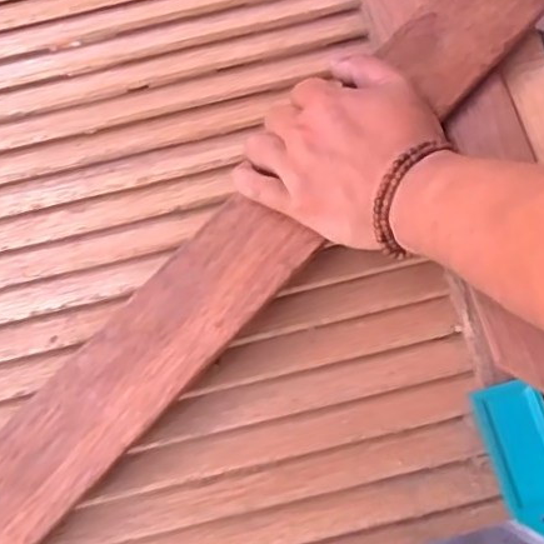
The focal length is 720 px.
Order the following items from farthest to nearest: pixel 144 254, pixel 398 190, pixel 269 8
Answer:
pixel 269 8 → pixel 144 254 → pixel 398 190

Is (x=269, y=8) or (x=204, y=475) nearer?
(x=204, y=475)

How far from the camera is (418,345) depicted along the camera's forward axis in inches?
18.40

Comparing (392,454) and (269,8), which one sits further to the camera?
(269,8)

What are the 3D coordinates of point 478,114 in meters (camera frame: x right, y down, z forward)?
(0.136, -0.104, 0.469)

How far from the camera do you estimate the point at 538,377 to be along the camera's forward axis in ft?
1.388

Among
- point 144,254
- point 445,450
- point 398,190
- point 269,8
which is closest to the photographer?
point 398,190

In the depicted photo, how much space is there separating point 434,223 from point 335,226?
0.265 feet

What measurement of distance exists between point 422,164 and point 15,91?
1.016 feet

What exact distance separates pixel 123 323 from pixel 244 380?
0.086 m

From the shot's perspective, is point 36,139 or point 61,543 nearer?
point 61,543

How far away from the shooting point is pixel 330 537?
0.437 meters

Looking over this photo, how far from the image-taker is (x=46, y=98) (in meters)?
0.528

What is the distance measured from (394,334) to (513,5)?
0.233 m

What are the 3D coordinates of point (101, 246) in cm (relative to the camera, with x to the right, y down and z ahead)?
(-11.6, -1.7, 49.5)

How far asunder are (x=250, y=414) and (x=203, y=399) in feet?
0.105

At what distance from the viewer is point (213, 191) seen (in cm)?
50.1

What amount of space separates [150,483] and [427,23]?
13.62 inches

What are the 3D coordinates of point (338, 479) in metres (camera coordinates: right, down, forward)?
(0.041, 0.128, 0.445)

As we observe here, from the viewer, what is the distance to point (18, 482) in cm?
42.5

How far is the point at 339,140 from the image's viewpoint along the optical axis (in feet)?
1.364

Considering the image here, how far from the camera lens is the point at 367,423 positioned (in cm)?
45.4

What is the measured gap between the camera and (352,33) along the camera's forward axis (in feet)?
1.746
